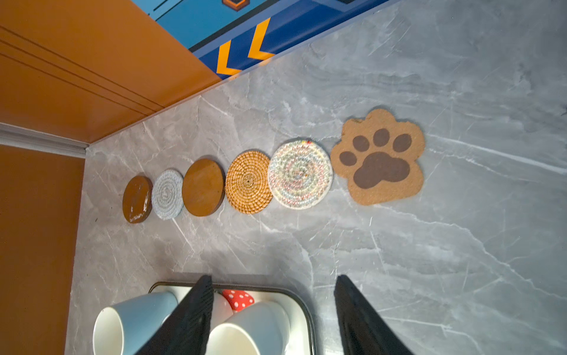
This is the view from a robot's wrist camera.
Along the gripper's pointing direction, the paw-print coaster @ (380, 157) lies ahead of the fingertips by 0.188 meters.
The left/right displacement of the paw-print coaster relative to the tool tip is 0.145 meters to the right.
